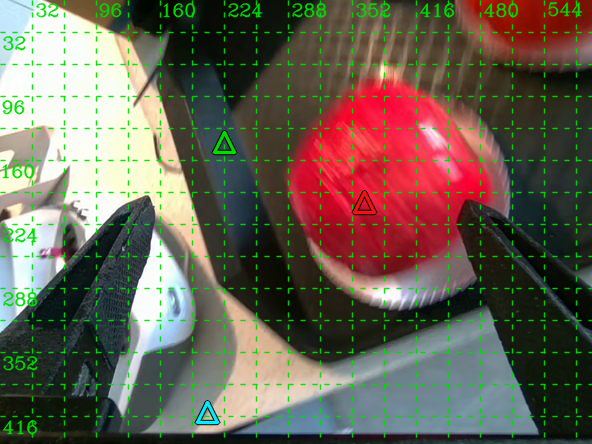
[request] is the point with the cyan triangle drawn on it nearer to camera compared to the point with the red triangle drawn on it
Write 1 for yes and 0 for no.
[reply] 0
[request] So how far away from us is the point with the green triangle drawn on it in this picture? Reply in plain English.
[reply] Along the camera's viewing axis, the point with the green triangle drawn on it is 27.7 cm out.
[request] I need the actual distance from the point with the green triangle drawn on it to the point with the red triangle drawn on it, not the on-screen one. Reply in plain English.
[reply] From the point with the green triangle drawn on it to the point with the red triangle drawn on it it is 16.2 cm.
